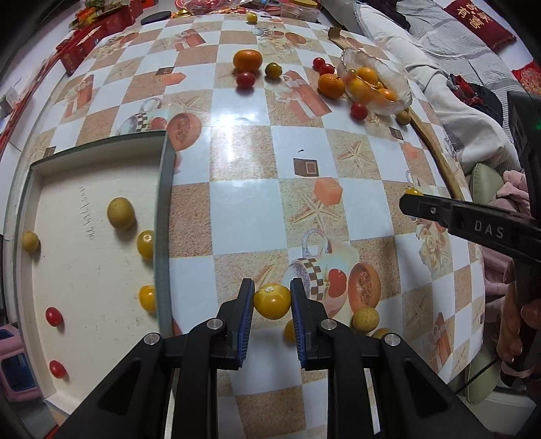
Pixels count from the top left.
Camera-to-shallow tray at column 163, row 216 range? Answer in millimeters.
About 149mm.

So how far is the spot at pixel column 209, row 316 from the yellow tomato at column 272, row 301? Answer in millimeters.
77mm or so.

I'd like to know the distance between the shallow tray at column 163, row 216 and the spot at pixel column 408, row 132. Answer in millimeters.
~354mm

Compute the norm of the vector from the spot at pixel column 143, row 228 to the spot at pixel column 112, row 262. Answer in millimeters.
44mm

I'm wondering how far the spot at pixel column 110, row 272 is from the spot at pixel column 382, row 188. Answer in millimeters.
They're about 294mm apart.

